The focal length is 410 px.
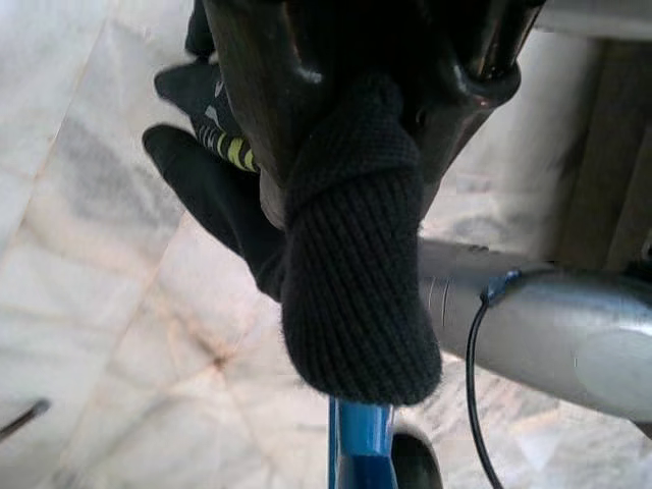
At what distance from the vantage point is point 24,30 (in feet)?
1.98

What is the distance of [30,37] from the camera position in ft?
1.99

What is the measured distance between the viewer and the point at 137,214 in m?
0.75

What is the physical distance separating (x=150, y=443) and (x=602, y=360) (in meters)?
1.04

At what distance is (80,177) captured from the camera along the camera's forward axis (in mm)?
699

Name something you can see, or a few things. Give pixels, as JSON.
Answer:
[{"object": "blue hanger", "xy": [358, 457]}]

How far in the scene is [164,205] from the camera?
76.5 centimetres

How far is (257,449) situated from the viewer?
1082 millimetres

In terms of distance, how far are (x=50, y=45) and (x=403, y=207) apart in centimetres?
77.7

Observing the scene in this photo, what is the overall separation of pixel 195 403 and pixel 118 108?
2.207ft

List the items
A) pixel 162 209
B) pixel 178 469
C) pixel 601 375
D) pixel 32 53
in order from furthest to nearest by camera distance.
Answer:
pixel 178 469
pixel 162 209
pixel 32 53
pixel 601 375

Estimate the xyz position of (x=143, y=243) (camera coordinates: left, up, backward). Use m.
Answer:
(0.356, 0.012, -0.775)

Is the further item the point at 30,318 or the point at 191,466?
the point at 191,466

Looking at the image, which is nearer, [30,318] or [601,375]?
[601,375]

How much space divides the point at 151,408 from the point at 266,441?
317 millimetres

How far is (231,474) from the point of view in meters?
1.10

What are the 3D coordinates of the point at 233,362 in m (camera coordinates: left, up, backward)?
(0.222, -0.261, -0.947)

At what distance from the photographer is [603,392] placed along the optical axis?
0.24 m
